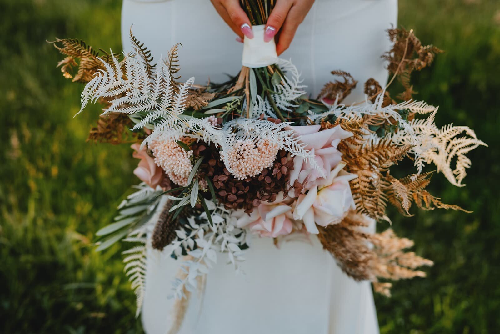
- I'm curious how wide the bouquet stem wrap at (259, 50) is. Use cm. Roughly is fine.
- 4cm
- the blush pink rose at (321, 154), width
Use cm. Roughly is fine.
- 10cm
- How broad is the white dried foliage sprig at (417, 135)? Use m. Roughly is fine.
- 0.09m
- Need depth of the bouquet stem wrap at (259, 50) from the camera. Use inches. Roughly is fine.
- 31in
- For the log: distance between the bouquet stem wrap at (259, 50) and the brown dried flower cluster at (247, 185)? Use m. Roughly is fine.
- 0.18m
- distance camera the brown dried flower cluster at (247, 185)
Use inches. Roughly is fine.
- 30in
